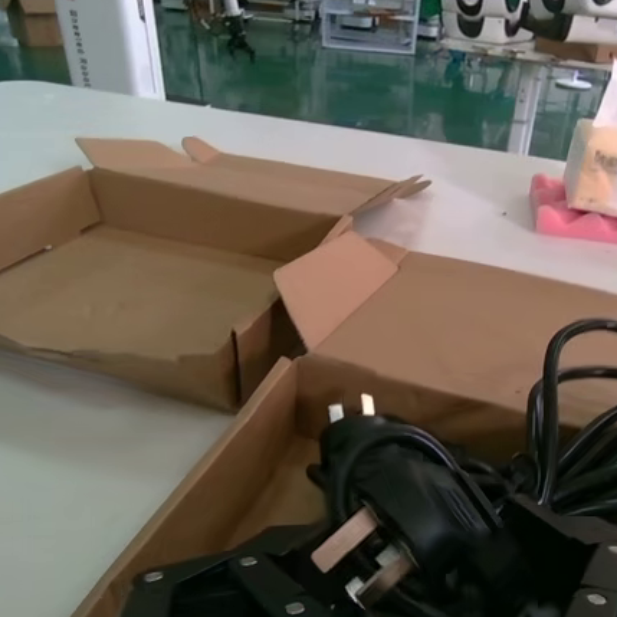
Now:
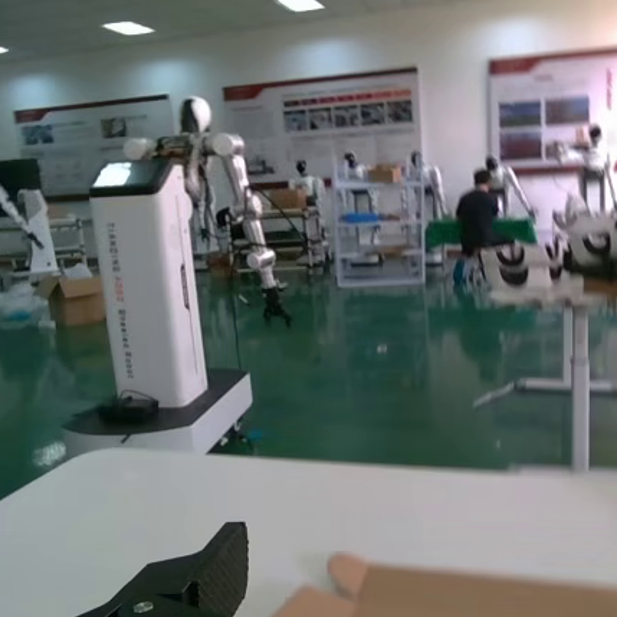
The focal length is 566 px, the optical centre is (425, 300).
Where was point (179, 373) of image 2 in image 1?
[135, 86]
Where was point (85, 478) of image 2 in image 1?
[8, 93]
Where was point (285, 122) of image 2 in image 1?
out of view
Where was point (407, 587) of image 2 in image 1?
[241, 164]
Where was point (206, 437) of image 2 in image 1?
hidden
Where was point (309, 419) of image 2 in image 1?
hidden
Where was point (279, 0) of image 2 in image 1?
out of view
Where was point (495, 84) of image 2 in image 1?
out of view
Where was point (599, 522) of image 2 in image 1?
[413, 159]
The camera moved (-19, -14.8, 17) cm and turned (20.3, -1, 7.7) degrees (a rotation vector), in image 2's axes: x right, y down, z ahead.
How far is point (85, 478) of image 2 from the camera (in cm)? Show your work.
Match in image 1: (8, 93)
Lens distortion: too large to triangulate
Depth ≈ 72.6 cm
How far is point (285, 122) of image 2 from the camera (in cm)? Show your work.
Match in image 1: out of view, so can't triangulate
Depth ≈ 675.4 cm
